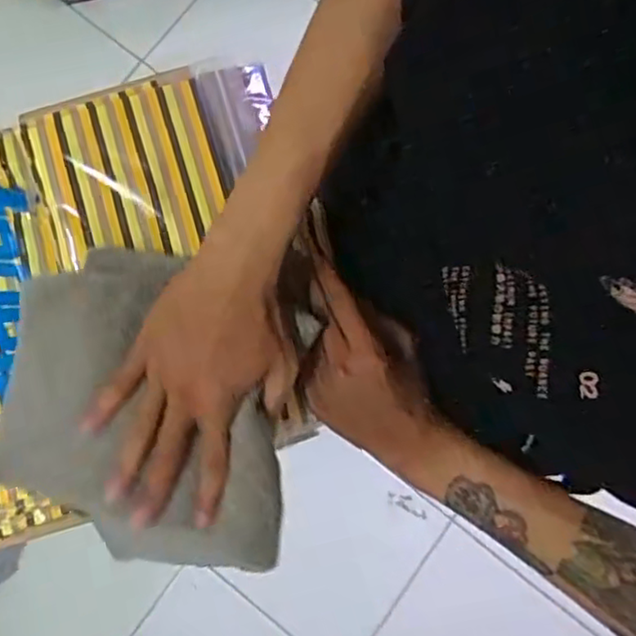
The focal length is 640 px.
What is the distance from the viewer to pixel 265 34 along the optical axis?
1507mm

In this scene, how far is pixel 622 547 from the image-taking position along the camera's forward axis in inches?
17.51

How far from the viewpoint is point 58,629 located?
136.2cm

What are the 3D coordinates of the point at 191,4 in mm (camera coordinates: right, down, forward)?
(-306, -758, 1434)

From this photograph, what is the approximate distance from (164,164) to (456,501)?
0.316 metres

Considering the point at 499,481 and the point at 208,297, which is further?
the point at 499,481

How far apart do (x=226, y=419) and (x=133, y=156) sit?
0.202 meters

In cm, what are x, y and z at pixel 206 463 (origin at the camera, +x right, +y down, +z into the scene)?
(-7.8, 9.5, 43.7)

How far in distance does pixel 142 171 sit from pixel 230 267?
0.113 metres

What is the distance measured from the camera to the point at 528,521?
1.523ft

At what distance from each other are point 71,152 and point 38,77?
3.694 ft

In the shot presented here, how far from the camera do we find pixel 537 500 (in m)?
0.461

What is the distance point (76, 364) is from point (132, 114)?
0.191 metres

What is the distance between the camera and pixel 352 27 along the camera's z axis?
393 mm

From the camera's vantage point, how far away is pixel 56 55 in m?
1.368

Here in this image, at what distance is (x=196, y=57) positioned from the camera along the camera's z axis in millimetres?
1484

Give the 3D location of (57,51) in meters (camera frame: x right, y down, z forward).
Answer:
(-0.617, -0.631, 1.366)

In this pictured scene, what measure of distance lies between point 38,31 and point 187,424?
4.297ft

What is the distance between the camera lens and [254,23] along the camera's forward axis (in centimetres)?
149.0
